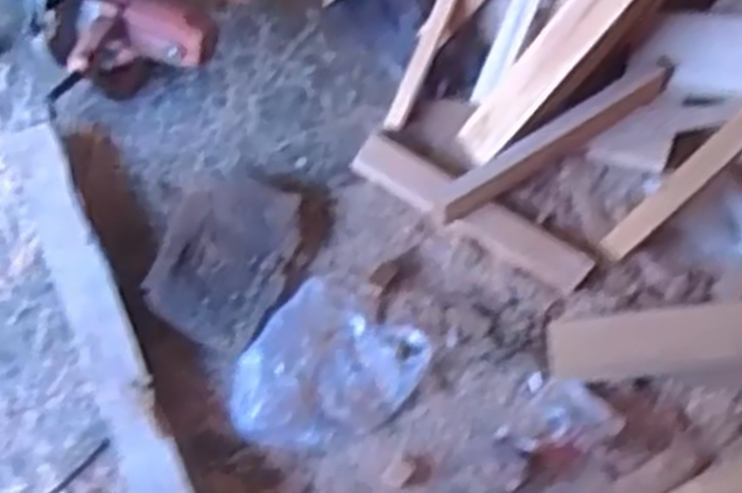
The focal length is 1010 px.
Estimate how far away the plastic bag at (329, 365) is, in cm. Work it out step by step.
Edge pixels: (349, 289), (260, 448)
Physical span ~ 23.5 cm
Span in pixels = sqrt((349 - 260)**2 + (448 - 289)**2) = 182 px
Distance from the camera = focal length * physical span / span in pixels = 1010 * 23.5 / 182 = 130.4 cm
